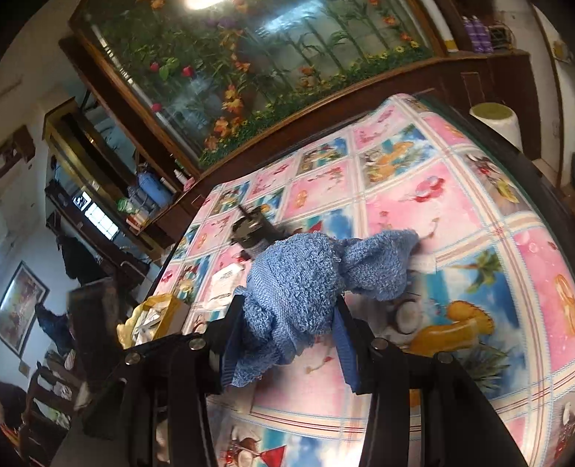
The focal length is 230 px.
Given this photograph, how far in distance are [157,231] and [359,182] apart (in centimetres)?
216.5

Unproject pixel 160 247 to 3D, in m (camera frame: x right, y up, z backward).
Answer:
(-1.317, -0.134, -2.094)

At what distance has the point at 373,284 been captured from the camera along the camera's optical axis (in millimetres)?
137

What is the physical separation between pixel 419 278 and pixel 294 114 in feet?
4.025

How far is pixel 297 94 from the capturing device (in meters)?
1.133

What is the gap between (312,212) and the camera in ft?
1.186

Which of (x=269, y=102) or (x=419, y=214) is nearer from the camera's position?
(x=419, y=214)

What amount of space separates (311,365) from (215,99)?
145.2 cm

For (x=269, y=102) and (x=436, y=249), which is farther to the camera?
(x=269, y=102)

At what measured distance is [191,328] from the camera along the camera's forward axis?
0.329 m

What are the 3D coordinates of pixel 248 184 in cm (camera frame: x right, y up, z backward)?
(-11.6, 14.3, -65.4)

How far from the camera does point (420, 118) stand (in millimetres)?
320

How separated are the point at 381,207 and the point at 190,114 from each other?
1.474m

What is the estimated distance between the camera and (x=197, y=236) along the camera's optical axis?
592 millimetres

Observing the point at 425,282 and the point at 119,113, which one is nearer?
the point at 425,282

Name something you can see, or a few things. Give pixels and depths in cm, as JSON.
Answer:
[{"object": "cloth", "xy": [300, 281], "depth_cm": 11.2}]

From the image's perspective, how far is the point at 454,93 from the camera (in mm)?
811

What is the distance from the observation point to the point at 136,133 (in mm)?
1356
